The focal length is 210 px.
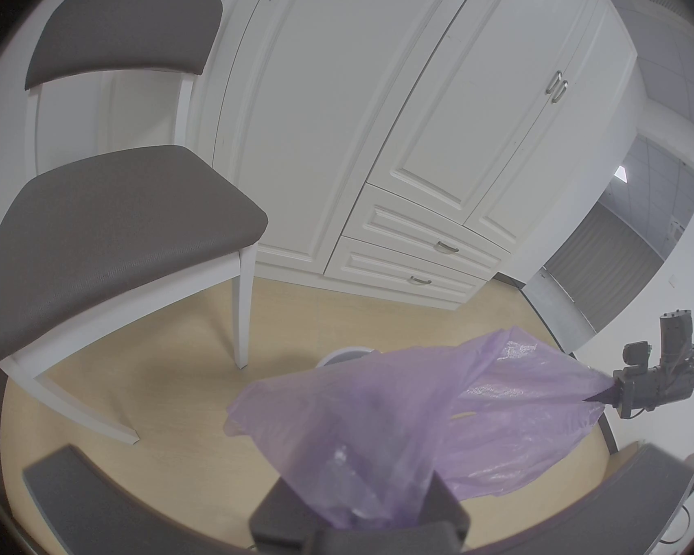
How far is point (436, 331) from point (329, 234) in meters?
0.66

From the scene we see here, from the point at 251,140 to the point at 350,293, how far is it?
0.64 metres

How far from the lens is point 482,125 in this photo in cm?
44.4

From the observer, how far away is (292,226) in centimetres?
61.9

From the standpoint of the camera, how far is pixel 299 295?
2.532 ft

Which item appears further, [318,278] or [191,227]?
[318,278]

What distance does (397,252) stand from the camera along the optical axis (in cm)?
73.9

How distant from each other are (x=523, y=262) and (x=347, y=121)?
7.341 feet

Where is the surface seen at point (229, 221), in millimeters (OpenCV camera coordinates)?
(-135, -64, 222)

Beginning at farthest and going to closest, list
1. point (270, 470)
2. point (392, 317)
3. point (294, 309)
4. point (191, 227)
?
point (392, 317) > point (294, 309) > point (270, 470) > point (191, 227)

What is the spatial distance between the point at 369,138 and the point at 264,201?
0.32m

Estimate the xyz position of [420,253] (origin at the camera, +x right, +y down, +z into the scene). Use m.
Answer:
(0.272, -0.091, 0.752)

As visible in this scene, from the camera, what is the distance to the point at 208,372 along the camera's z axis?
0.45 m

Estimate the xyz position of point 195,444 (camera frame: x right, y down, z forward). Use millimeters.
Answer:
(-339, 360, 323)

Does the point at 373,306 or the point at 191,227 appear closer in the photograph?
the point at 191,227

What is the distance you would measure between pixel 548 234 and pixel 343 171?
87.52 inches

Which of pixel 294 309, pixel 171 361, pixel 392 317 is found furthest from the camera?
pixel 392 317

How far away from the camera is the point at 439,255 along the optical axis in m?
0.77

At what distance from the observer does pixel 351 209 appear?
606 mm

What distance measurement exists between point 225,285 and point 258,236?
20.90 inches

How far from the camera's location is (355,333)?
2.418 ft

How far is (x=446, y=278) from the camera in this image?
87.6 centimetres

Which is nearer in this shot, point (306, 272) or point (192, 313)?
point (192, 313)
